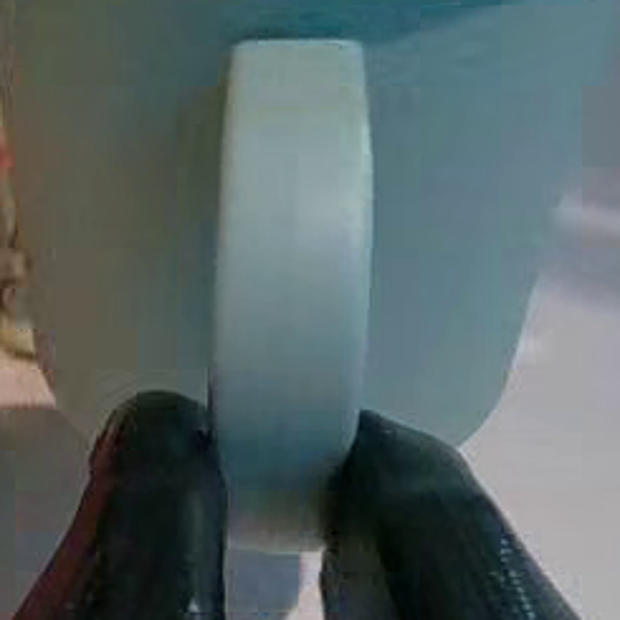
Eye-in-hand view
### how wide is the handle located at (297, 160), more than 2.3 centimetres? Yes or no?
No.

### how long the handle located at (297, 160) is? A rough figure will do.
5 centimetres.

